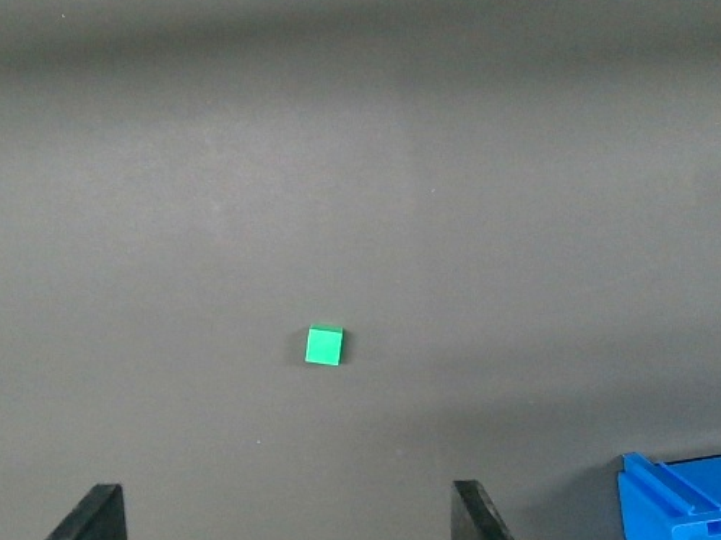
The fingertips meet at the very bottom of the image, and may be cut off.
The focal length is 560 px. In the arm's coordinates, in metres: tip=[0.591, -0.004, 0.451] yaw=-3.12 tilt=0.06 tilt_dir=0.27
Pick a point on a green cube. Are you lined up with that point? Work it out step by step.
Green cube: at (325, 338)
Where the gripper would land: (341, 321)
Error right in the image ~ -0.017 m
Error up in the image ~ -0.017 m
Image right, in the arm's axes = (cos(yaw), sin(yaw)) = (cos(-3.12), sin(-3.12)) = (-1.000, -0.022)
Image up, in the arm's axes = (-sin(yaw), cos(yaw)) = (0.022, -1.000)
Move = error right * image right + error up * image up = -0.017 * (-1.000, -0.022) + (-0.017) * (0.022, -1.000) = (0.017, 0.017) m
Goal = tip + move = (0.591, -0.004) + (0.017, 0.017) = (0.608, 0.013) m
Distance to move = sqrt(0.017**2 + 0.017**2) = 0.024 m
Lined up (within 0.02 m)? 0.024 >= 0.02, so no
